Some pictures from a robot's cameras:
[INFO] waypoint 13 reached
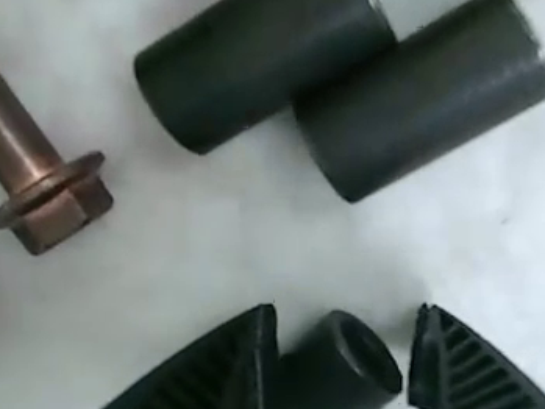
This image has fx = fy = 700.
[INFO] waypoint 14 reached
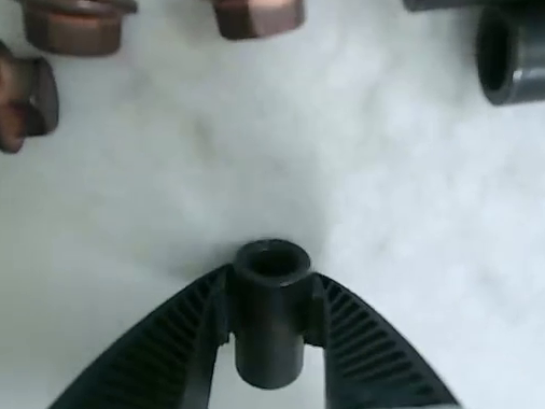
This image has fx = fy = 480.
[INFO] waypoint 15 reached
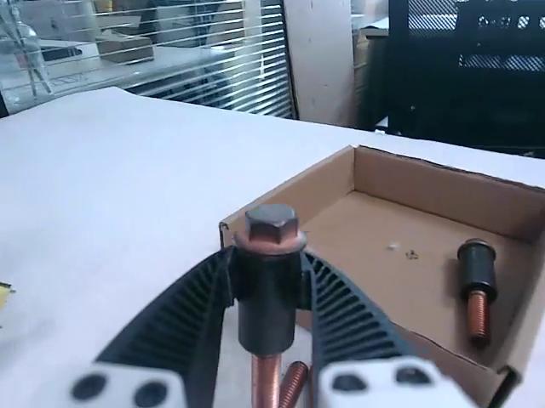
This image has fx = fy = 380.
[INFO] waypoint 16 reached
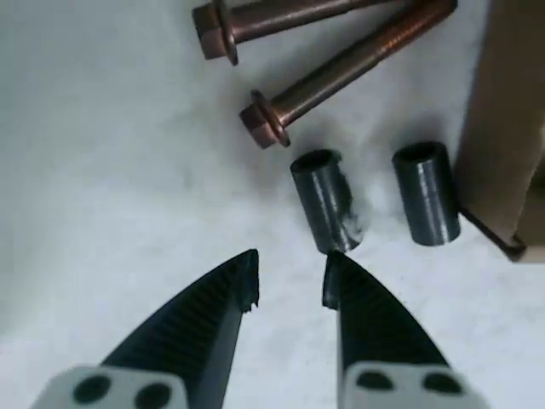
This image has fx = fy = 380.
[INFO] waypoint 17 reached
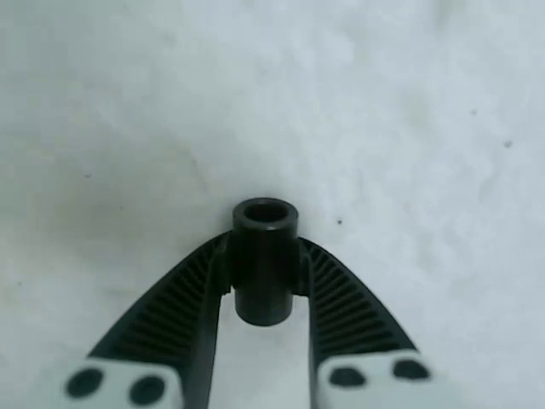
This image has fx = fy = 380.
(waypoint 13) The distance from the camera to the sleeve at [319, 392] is 11.4 centimeters.
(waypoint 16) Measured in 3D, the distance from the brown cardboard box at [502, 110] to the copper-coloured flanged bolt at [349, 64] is 5.0 centimeters.
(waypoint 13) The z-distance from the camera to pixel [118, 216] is 12.5 centimeters.
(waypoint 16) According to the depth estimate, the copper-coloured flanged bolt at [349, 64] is 12.1 centimeters from the camera.
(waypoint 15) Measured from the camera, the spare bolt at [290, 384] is 17.2 centimeters away.
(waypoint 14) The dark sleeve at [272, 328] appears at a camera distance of 11.4 centimeters.
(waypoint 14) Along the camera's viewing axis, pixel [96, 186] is 11.0 centimeters out.
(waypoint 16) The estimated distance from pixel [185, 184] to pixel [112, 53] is 4.7 centimeters.
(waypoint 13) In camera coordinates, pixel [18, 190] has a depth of 11.1 centimeters.
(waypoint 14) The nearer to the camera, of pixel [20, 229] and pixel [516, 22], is pixel [516, 22].
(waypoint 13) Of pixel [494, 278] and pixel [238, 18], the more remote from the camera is pixel [494, 278].
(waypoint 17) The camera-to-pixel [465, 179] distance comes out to 11.5 centimeters.
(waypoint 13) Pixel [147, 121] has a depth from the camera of 11.9 centimeters.
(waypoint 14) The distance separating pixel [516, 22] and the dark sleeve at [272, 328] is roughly 7.9 centimeters.
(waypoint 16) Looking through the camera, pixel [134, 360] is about 8.2 centimeters away.
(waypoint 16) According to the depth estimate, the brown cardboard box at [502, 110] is 11.9 centimeters from the camera.
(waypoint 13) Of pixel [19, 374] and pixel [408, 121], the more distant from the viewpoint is pixel [19, 374].
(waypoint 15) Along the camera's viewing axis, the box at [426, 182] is 28.3 centimeters out.
